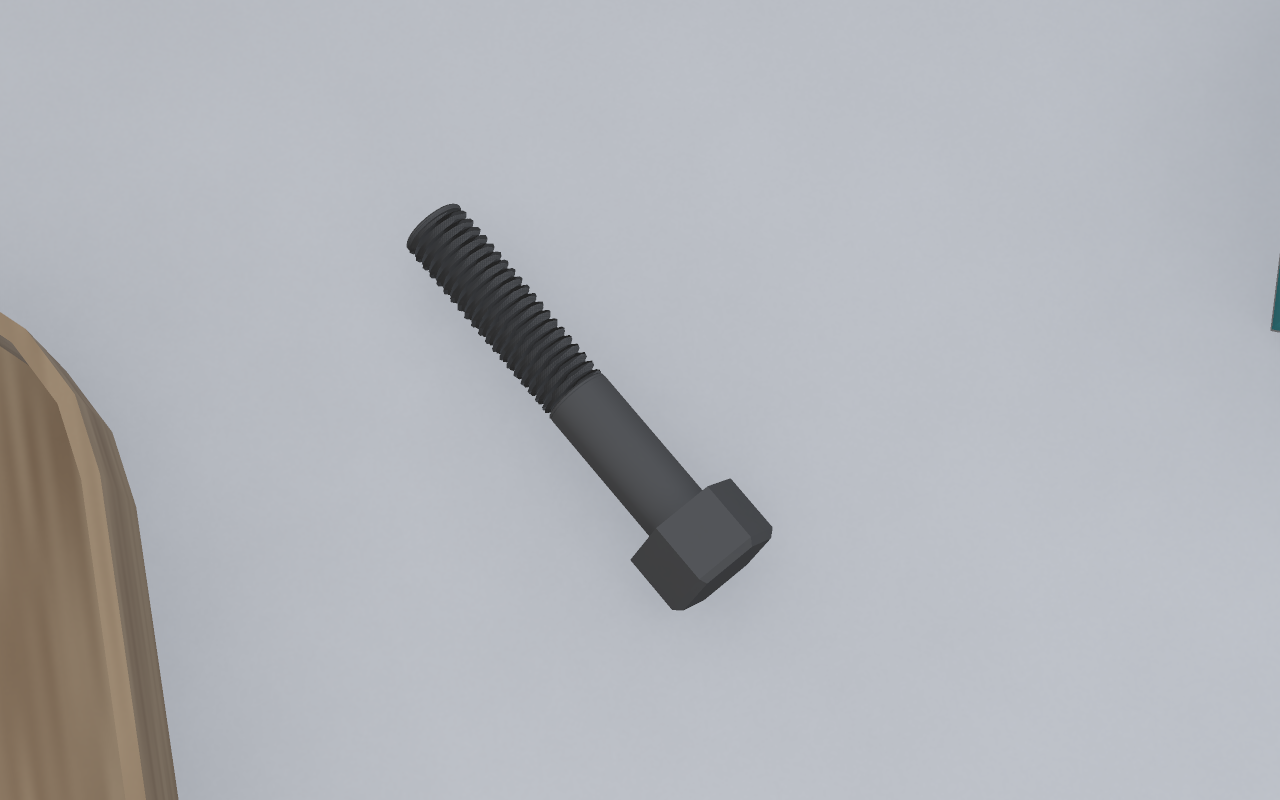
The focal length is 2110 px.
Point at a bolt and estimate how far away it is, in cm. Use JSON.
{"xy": [596, 419], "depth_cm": 28.9}
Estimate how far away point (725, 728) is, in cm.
29.1
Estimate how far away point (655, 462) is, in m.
0.29
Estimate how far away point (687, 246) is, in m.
0.31
